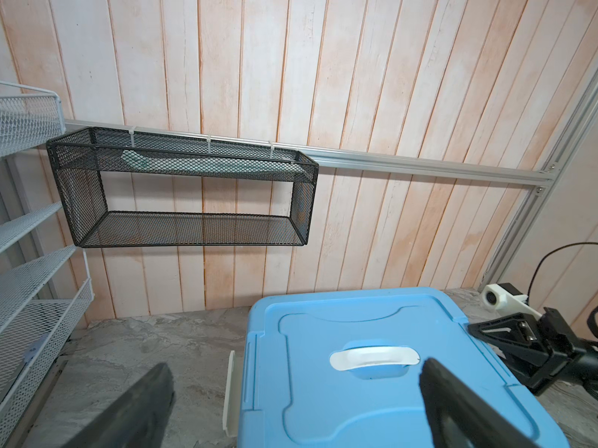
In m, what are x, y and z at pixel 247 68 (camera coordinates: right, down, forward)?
(-0.089, -0.252, 0.441)

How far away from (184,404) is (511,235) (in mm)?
975

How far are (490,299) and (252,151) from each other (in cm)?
46.9

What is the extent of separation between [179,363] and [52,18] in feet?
1.791

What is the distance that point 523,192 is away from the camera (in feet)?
2.468

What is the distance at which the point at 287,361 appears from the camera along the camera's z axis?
1.040 feet

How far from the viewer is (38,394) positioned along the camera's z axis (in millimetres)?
404

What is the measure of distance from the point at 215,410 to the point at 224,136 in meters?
0.454

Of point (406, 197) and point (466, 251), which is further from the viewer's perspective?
point (466, 251)

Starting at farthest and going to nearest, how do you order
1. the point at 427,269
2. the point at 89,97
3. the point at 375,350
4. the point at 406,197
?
the point at 427,269 > the point at 406,197 > the point at 89,97 > the point at 375,350

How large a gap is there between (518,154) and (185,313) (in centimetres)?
94.2

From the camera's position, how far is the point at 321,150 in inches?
19.36

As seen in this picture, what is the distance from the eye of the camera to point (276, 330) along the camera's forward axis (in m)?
0.355

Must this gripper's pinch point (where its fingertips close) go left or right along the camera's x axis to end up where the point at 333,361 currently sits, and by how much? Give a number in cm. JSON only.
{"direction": "right", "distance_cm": 4.7}

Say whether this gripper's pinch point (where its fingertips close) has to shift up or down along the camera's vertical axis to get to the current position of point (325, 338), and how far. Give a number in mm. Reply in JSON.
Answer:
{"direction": "down", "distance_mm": 99}

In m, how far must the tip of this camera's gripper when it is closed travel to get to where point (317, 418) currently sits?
0.223

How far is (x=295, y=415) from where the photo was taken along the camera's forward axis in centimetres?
26.4

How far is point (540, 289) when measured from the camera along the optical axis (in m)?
0.741

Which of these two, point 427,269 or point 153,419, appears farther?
point 427,269

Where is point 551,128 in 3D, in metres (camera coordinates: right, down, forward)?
(0.664, -0.235, 0.678)

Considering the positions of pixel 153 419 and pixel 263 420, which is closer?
pixel 153 419

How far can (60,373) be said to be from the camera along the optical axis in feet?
1.426

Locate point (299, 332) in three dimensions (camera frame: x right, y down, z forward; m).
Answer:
(0.000, 0.146, 0.358)

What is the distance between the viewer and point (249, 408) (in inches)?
10.43

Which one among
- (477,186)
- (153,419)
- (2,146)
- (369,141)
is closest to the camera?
(153,419)

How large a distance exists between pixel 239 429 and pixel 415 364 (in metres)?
0.226

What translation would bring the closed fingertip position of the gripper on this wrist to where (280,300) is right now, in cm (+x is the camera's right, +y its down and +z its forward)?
(-2.9, 6.2, 30.7)
